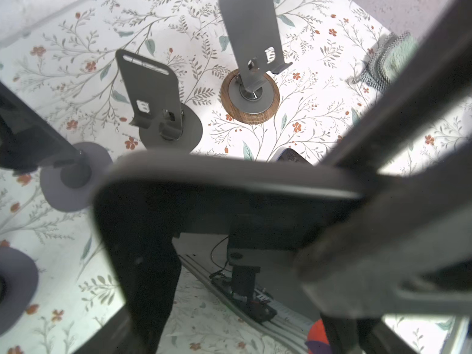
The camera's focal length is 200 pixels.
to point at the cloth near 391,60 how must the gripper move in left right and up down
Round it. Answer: Right by 0.25 metres, then up by 0.09 metres
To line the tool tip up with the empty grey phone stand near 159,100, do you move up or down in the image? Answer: Up
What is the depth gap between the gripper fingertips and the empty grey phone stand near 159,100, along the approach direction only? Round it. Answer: ~0.15 metres
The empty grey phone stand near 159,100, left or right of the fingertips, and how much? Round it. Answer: Left by 0.09 metres
